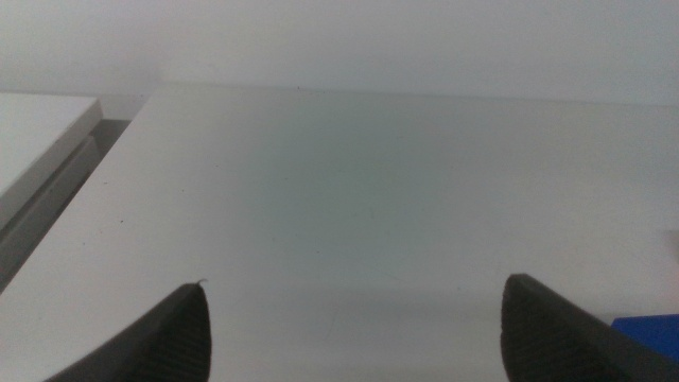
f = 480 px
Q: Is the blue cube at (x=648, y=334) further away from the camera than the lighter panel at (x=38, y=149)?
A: No
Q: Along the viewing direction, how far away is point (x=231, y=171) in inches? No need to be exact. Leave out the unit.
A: 17
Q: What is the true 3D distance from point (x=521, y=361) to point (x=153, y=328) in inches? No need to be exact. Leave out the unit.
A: 3
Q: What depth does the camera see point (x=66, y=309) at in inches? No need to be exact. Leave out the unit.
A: 12
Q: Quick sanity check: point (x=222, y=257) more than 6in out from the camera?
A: Yes
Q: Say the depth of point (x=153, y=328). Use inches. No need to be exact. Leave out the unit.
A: 4
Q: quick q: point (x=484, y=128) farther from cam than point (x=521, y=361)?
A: Yes
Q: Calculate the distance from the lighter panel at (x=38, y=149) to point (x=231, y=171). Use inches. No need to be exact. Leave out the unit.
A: 7
